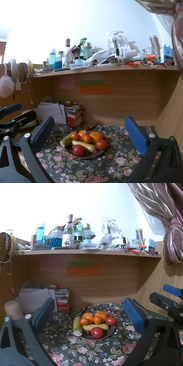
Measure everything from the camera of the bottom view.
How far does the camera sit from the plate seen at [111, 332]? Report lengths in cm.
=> 28.8 cm.
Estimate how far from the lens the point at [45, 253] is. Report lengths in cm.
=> 28.4 cm.
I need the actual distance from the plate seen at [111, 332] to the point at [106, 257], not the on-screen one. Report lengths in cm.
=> 43.0 cm.
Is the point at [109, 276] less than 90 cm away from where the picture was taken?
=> Yep.
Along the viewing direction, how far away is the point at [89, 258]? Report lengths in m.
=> 0.528 m.
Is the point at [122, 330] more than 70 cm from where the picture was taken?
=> Nope.
